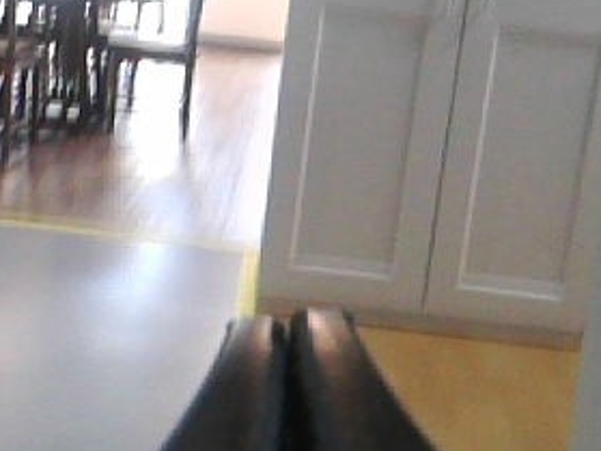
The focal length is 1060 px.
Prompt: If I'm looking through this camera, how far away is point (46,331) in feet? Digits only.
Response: 8

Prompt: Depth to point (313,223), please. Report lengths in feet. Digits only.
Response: 9

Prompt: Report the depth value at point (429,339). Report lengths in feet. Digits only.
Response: 9

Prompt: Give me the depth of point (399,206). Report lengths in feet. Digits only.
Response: 9

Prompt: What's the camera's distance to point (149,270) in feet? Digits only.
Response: 10

